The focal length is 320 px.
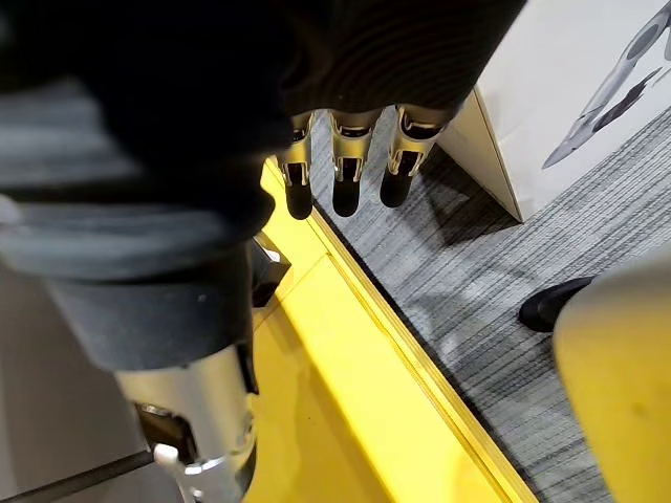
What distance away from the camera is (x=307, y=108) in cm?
6.7

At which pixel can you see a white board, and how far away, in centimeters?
(588, 84), 27.4 centimeters

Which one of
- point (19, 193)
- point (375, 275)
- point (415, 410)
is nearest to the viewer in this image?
point (19, 193)

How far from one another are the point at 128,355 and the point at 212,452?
4.6cm

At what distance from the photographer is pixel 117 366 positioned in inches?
2.74

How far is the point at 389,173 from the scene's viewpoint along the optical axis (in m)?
0.150

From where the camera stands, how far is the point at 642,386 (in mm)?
159

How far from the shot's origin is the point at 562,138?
0.335 meters

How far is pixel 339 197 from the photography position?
6.87 inches

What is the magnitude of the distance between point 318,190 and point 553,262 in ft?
1.663

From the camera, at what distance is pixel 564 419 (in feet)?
1.618

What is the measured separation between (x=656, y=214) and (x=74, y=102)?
65.1cm

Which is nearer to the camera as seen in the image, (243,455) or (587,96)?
(243,455)

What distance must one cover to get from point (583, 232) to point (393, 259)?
1.028 feet

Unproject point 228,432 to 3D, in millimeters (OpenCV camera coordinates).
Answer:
(-29, 49, 92)

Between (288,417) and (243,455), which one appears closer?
(243,455)

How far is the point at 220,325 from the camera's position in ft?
0.234

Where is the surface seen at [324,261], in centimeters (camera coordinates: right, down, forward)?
(-0.3, -0.3, 44.6)
